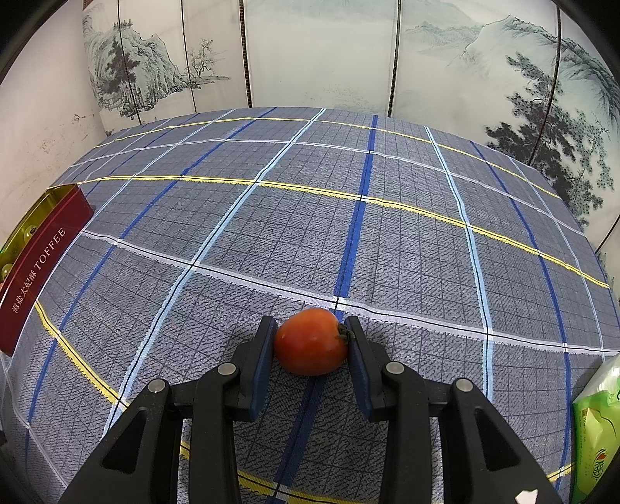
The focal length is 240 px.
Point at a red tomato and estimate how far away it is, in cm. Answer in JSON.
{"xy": [309, 343], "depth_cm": 9.4}
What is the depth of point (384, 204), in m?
0.198
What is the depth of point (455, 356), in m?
0.112
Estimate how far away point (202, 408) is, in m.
0.056
